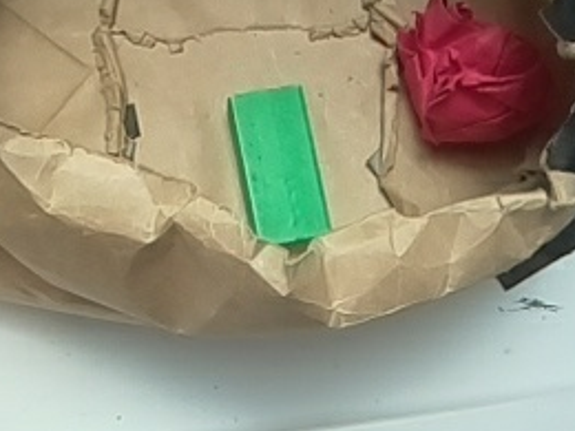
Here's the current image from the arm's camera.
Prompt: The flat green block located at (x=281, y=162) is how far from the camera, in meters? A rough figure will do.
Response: 0.29 meters

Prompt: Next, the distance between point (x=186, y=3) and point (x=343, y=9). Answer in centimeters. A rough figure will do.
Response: 7 centimeters

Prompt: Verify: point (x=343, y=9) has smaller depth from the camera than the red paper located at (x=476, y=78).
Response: No

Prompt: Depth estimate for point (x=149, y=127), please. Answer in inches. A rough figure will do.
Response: 12 inches

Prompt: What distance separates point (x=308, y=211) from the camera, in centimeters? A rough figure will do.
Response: 29 centimeters

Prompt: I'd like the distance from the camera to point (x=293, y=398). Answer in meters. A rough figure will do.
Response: 0.29 meters

